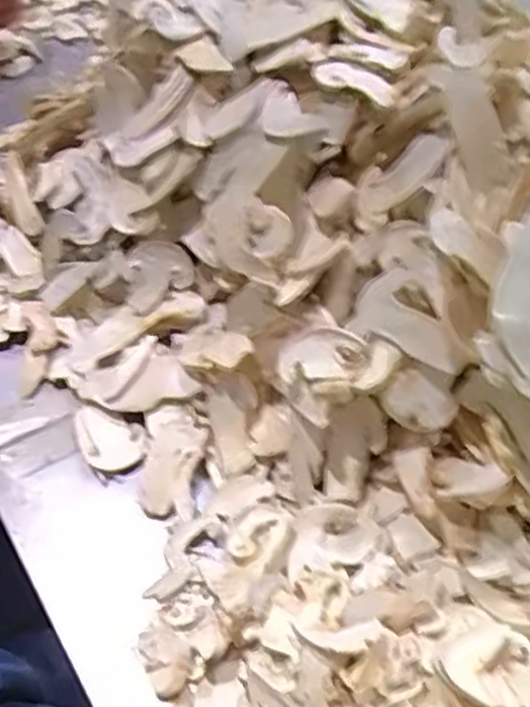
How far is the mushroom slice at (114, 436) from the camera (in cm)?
51.5
